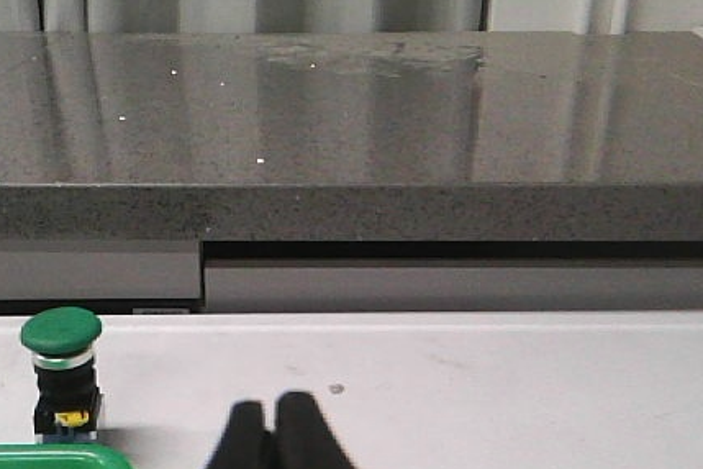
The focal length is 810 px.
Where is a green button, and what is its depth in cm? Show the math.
Pixel: (61, 330)
Endpoints: (22, 331), (100, 331)
Size in the image = 100 − 22 = 78 px
Real size ≈ 3.7 cm
Depth = focal length × real size ÷ size in the image = 810 × 3.7 ÷ 78 = 38.4 cm
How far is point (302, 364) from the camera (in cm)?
50.7
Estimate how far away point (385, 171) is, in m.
0.551
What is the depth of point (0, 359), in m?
0.511
